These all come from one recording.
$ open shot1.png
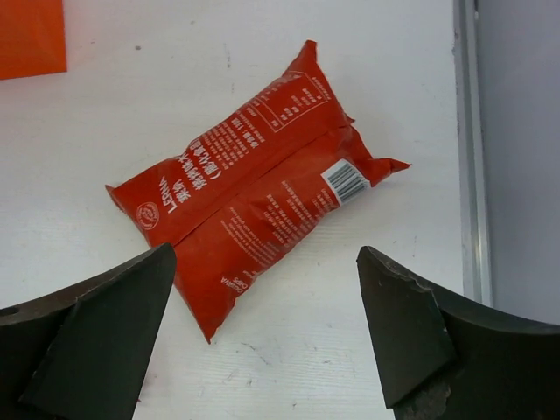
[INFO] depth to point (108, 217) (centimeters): 38.0
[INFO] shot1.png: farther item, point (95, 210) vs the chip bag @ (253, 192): point (95, 210)
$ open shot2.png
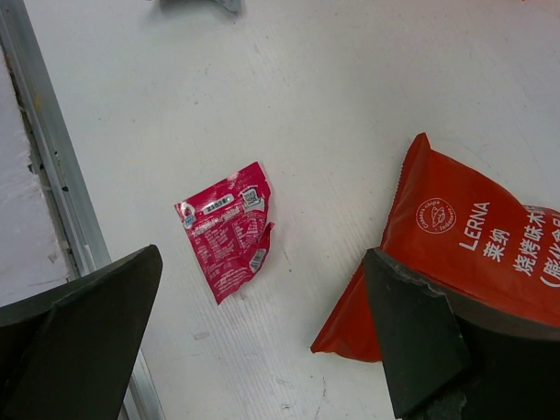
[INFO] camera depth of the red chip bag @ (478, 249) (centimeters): 22.5
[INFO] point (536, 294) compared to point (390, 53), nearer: point (536, 294)
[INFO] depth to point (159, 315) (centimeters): 32.4
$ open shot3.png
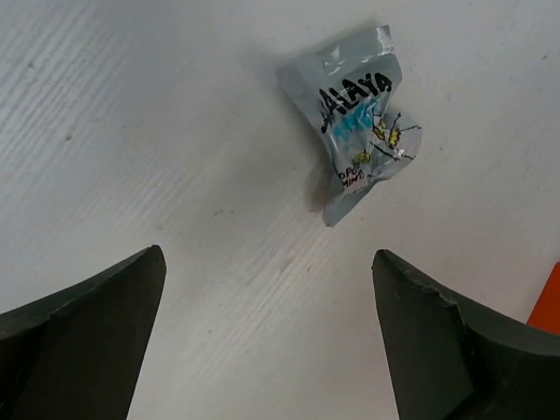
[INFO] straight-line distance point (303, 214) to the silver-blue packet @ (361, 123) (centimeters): 6.4
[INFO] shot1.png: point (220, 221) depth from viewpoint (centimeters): 29.5
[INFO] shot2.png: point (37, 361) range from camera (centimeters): 7.2
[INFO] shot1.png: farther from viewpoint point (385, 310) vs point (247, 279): point (247, 279)
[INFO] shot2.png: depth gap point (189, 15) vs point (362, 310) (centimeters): 11.3
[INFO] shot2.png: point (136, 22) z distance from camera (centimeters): 37.2
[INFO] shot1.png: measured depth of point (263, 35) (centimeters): 41.7
